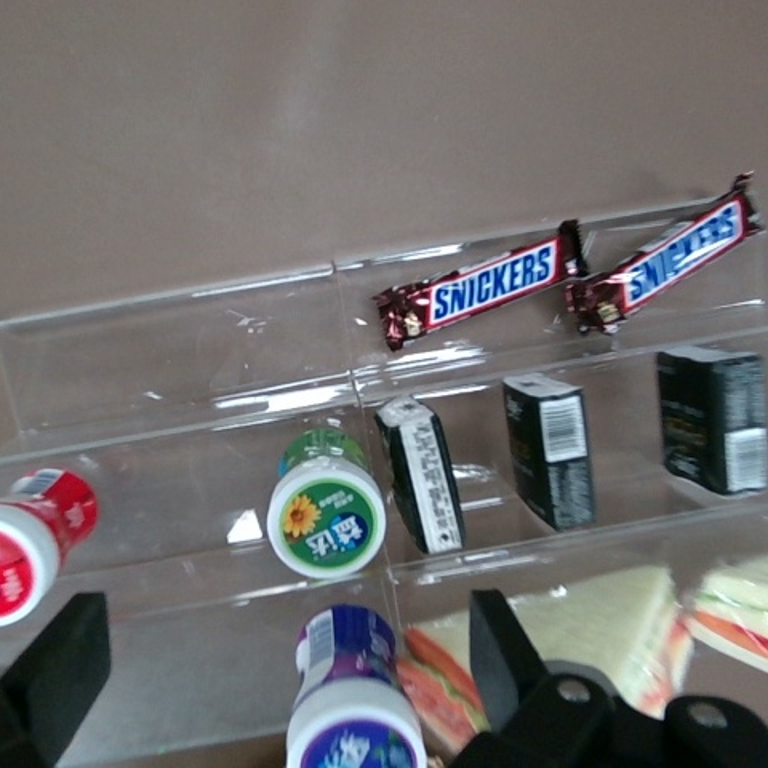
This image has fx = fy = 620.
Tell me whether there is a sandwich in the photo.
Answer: Yes, there is a sandwich in the photo.
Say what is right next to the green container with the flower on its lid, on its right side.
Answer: A small black box with a white label panel is next to it.
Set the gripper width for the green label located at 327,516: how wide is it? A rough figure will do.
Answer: Around 0.04 meters.
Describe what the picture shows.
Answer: A black gripper reaches toward a clear tiered shelf holding candy bars, small dark boxes, colorful round containers with white lids and wrapped sandwiches.
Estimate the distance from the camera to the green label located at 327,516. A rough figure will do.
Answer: Around 0.28 meters.
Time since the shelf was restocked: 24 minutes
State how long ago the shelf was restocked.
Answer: 24 minutes ago
